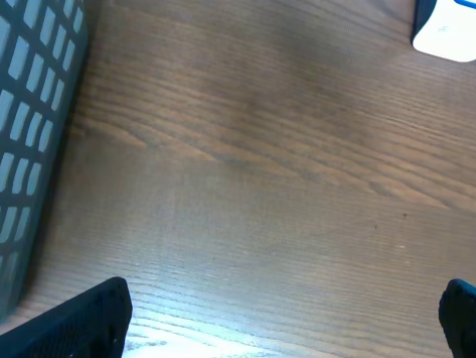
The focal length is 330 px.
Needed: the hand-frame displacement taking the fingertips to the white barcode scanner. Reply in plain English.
About 19.5 centimeters to the right, 7.0 centimeters up and 32.6 centimeters forward.

